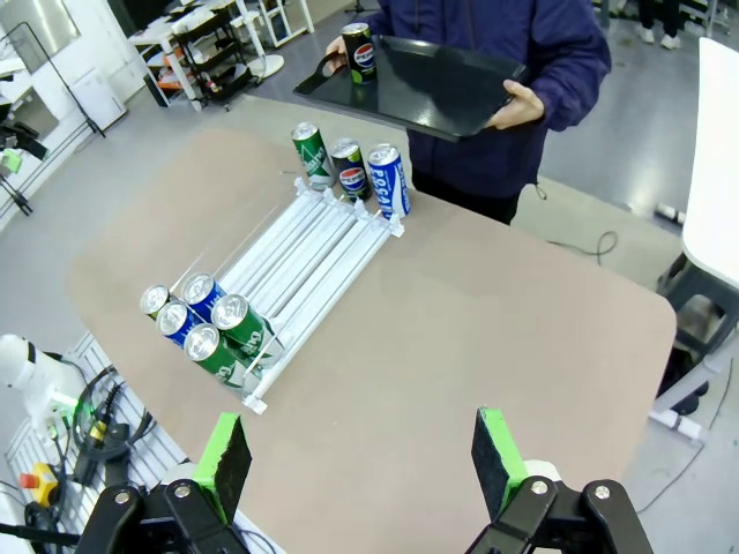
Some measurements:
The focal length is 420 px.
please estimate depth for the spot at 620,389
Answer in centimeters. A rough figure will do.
Estimated at 49 cm.
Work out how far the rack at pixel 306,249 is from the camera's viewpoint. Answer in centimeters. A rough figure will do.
The depth is 72 cm.
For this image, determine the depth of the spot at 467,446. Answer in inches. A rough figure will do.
20 in.
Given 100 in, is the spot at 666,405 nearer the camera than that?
Yep
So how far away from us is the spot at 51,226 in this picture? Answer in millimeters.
Roughly 2616 mm from the viewpoint.
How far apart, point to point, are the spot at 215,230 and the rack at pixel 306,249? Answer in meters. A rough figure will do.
I'd say 0.23 m.
